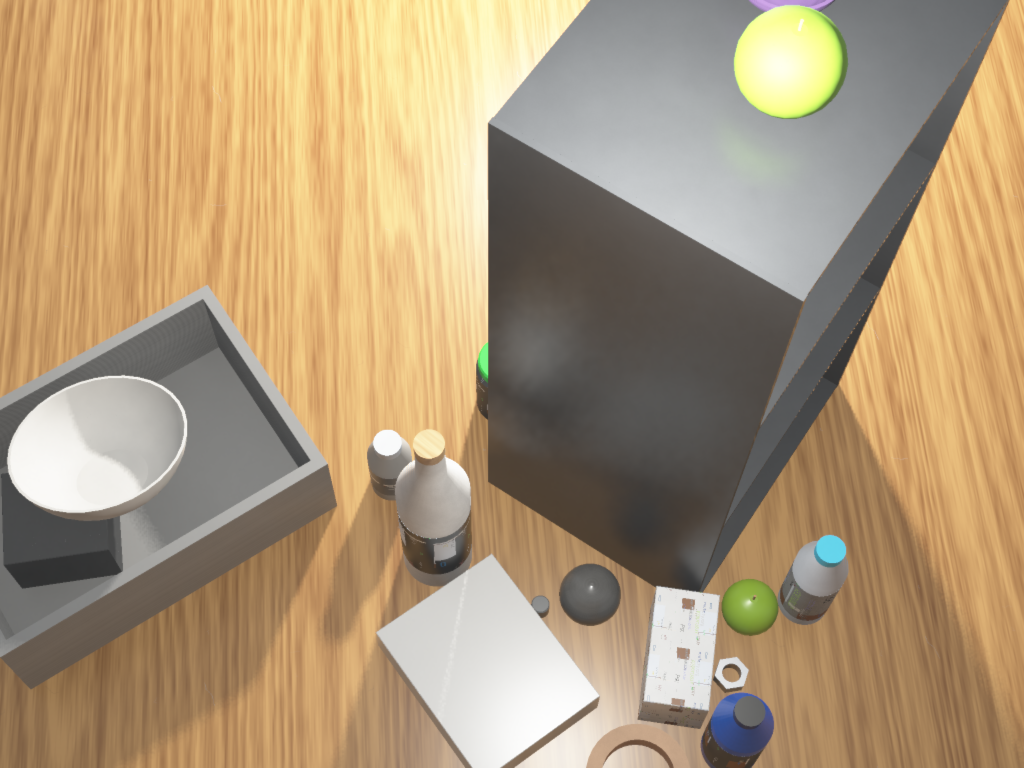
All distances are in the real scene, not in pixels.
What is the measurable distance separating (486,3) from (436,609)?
85.0 centimetres

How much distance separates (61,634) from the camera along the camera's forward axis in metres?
1.652

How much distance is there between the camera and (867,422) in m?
1.868

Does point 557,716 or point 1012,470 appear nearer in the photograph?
point 557,716

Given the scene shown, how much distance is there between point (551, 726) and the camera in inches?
65.34

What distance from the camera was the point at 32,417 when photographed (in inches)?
67.64

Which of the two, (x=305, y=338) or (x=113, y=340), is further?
(x=305, y=338)

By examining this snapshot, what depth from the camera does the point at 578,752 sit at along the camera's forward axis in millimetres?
1696

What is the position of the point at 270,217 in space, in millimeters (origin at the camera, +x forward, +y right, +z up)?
(1979, -296, 204)

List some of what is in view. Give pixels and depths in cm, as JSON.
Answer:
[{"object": "bowl", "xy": [98, 448], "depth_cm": 175.1}, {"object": "ball", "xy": [590, 594], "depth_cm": 170.4}]

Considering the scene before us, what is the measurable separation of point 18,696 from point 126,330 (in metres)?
0.407

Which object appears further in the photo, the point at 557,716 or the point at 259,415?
the point at 259,415

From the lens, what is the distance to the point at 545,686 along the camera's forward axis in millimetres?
1678

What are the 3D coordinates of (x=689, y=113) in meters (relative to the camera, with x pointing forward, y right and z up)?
(1.210, 0.133, 0.203)

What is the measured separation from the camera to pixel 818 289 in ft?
4.622

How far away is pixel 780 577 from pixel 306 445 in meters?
0.540

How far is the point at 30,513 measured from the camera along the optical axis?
1720mm

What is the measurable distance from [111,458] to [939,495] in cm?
92.2
